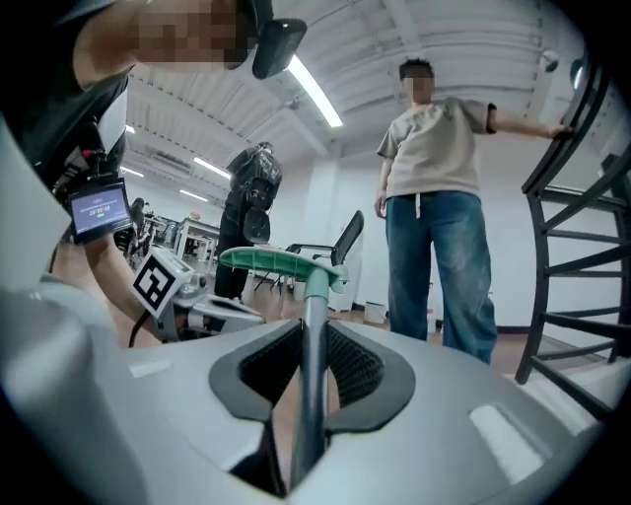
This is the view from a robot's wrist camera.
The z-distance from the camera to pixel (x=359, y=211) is 1.039 m.
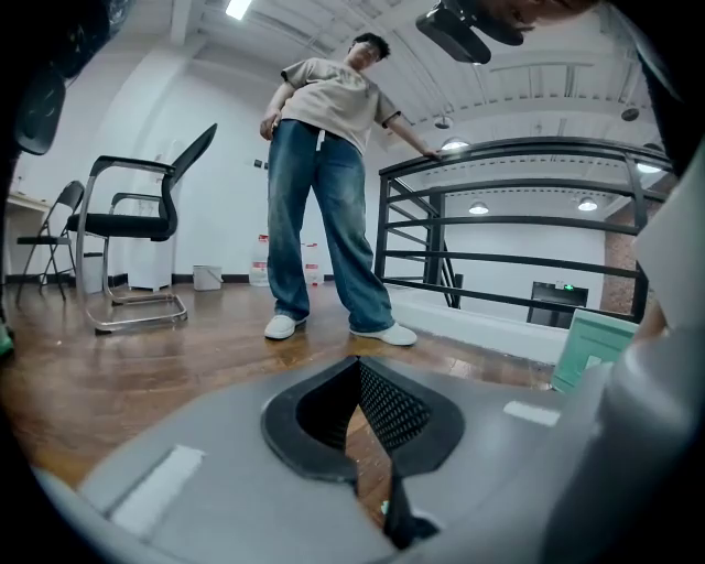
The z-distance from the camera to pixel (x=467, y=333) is 0.639 m.
